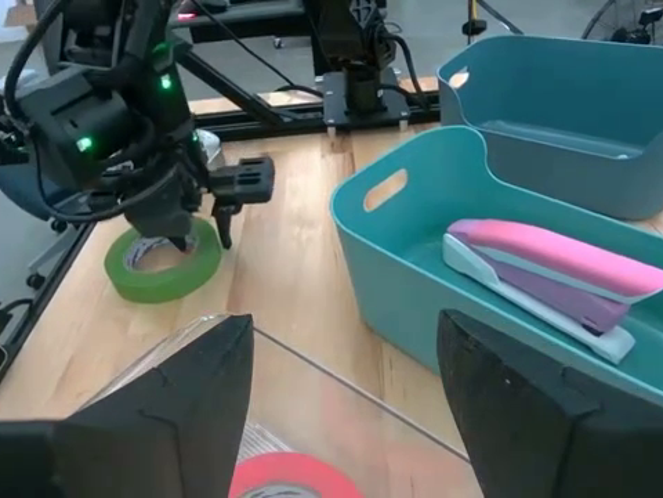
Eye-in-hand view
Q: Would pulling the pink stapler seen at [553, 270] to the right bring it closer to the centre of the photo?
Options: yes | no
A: no
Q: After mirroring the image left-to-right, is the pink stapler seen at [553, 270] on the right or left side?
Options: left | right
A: left
